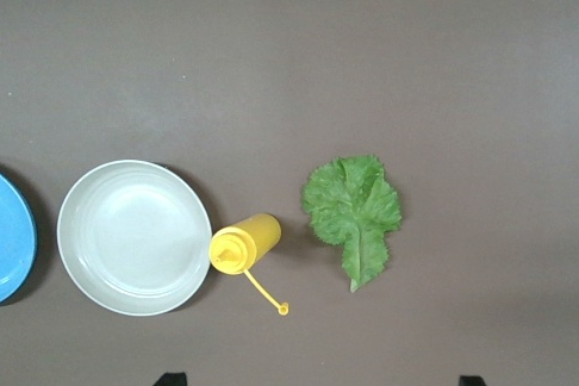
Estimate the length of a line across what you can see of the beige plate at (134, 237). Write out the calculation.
Real size ≈ 19.9 cm
Opposite edges: (134, 160), (134, 315)
Apparent size = 315 - 160 = 155 px
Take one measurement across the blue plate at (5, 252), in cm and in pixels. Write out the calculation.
Real size ≈ 15.9 cm
Opposite edges: (5, 178), (5, 300)
Apparent size = 300 - 178 = 122 px
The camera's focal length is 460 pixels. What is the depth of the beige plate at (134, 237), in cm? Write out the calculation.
Depth = focal length · real size / apparent size = 460 · 19.9 / 155 = 59.1 cm
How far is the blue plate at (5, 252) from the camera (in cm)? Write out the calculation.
Depth = focal length · real size / apparent size = 460 · 15.9 / 122 = 60.0 cm
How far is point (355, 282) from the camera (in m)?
0.583
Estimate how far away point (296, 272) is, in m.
0.600
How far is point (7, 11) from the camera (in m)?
0.566
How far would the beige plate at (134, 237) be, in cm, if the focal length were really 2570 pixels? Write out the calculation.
Depth = focal length · real size / apparent size = 2570 · 19.9 / 155 = 330.0 cm
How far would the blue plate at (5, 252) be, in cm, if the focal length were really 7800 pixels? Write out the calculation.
Depth = focal length · real size / apparent size = 7800 · 15.9 / 122 = 1016.6 cm
